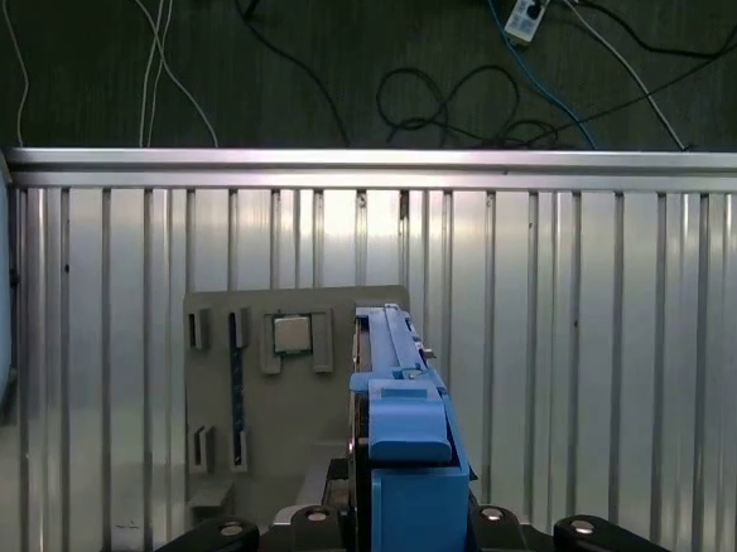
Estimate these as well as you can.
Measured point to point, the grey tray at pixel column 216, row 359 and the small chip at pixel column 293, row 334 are 8 centimetres apart.
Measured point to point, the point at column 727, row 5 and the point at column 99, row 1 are 166 centimetres apart.
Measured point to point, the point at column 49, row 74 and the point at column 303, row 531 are 160 centimetres apart.
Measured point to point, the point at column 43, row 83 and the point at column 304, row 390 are 135 centimetres apart.
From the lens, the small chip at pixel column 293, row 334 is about 45 centimetres away.
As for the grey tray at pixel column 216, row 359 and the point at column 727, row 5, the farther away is the point at column 727, row 5.
